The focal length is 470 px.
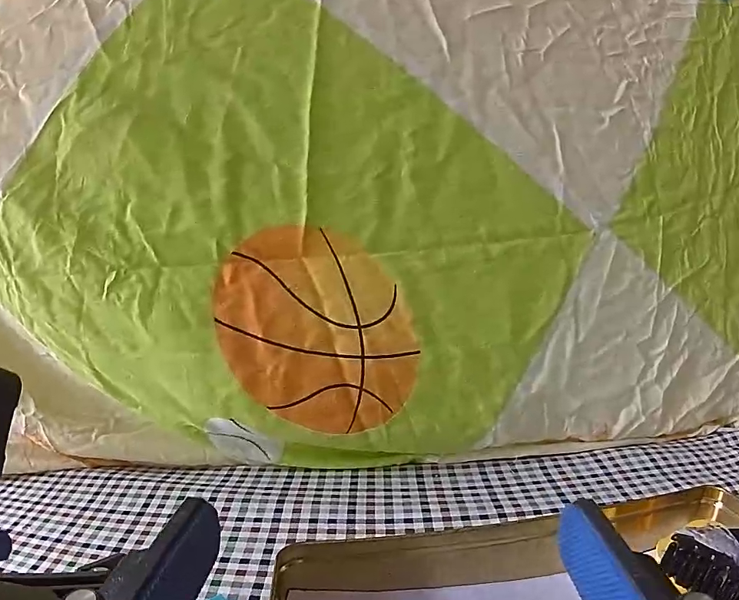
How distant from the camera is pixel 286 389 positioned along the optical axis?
1.151 ft

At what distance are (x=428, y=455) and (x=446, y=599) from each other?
6.89 inches

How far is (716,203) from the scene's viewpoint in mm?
386

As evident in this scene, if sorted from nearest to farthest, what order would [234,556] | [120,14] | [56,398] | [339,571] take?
[339,571] → [234,556] → [120,14] → [56,398]

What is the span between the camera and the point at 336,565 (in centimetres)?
21.6

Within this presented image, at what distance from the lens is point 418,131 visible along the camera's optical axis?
346mm

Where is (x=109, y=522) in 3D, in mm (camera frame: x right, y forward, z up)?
(-206, 298, -164)

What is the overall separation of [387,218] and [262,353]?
13.7cm

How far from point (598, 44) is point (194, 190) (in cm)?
37.4

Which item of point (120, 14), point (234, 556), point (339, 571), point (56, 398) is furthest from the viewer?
point (56, 398)

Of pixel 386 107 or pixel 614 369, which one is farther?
pixel 614 369

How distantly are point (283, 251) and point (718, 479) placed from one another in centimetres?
42.5

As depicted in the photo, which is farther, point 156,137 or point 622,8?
point 622,8

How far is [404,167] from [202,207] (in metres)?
0.151

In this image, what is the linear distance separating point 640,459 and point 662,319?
135 mm

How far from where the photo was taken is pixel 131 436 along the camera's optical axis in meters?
0.372

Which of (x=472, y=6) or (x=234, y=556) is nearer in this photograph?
(x=234, y=556)

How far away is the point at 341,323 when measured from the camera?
35.2 cm

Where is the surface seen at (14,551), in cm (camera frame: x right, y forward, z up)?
(-27.1, 24.0, -17.2)

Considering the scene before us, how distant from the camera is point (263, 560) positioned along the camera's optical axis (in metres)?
0.268

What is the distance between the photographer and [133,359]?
1.120 feet

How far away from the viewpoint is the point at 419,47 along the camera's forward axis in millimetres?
340

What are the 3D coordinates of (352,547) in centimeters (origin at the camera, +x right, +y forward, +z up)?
(-1.0, 21.5, -12.4)
